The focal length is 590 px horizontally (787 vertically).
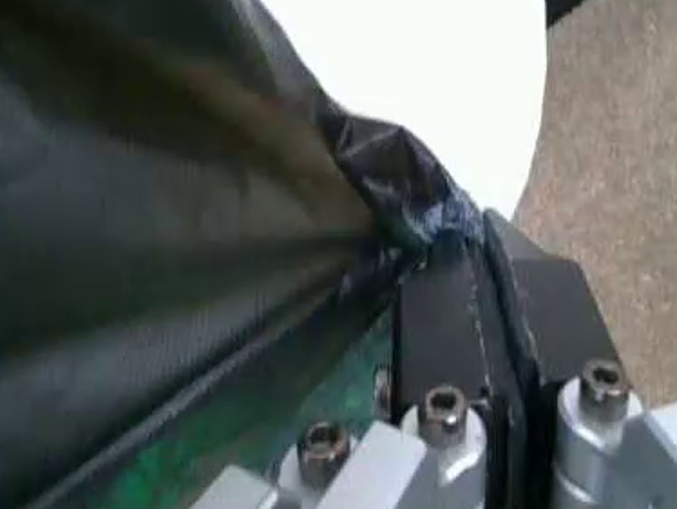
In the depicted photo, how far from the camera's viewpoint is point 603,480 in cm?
8.5

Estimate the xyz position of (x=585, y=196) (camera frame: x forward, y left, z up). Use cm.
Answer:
(51.1, -22.6, 3.9)

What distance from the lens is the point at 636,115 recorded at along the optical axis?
0.49 meters

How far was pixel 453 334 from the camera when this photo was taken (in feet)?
0.35

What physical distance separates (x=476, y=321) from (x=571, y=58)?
50.8 centimetres

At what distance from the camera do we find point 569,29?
55.7cm

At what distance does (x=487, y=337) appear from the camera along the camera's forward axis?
109 mm

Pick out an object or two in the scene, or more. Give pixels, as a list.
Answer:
- bag [49,169]

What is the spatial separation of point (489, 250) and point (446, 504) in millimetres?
57

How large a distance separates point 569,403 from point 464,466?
20mm

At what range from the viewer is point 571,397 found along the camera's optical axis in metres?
0.09

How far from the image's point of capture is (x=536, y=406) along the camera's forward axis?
0.313 ft

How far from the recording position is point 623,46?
1.684ft

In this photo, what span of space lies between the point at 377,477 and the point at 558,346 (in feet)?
0.14

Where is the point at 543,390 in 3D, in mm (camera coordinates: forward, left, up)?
(94, -34, -17)
